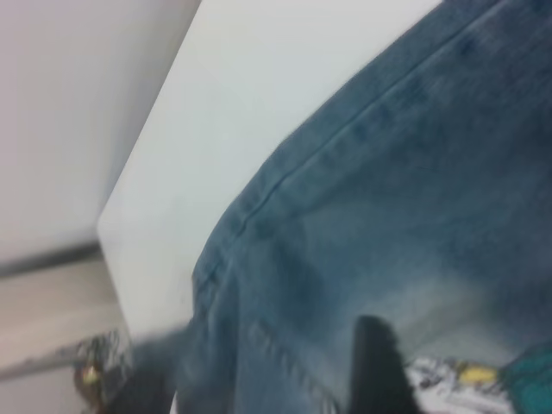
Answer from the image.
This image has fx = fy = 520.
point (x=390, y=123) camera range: 9.7 inches
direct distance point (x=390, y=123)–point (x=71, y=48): 11.9 inches
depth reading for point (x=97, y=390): 86.8 inches
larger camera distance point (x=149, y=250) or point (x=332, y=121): point (x=149, y=250)
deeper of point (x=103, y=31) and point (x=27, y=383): point (x=27, y=383)
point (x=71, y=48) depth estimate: 17.0 inches
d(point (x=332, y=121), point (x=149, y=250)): 16.7 inches
